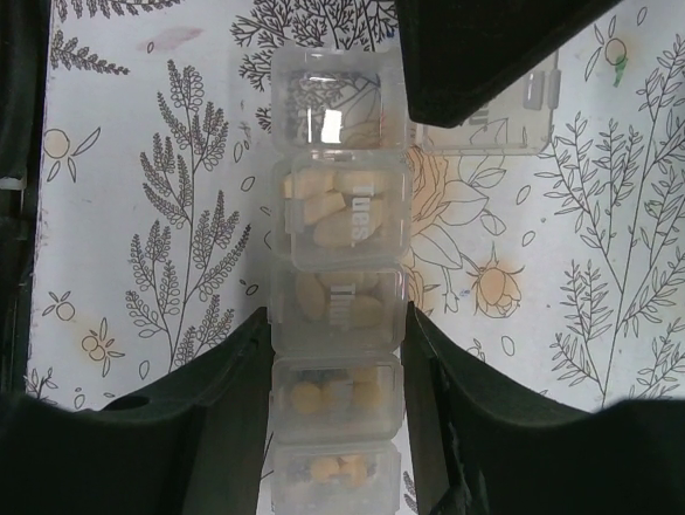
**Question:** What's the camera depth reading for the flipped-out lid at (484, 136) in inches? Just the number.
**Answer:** 6

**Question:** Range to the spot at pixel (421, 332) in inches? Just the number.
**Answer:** 5

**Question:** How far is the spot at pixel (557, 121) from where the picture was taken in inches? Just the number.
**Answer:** 6

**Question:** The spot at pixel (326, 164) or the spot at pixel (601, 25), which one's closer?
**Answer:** spot at pixel (326, 164)

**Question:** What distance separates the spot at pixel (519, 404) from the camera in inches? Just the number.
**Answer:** 3

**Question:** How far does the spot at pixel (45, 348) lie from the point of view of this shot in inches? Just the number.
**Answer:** 6

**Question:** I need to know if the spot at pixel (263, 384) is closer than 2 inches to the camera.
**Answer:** no

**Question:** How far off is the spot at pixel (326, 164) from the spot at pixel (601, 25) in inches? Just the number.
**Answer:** 4

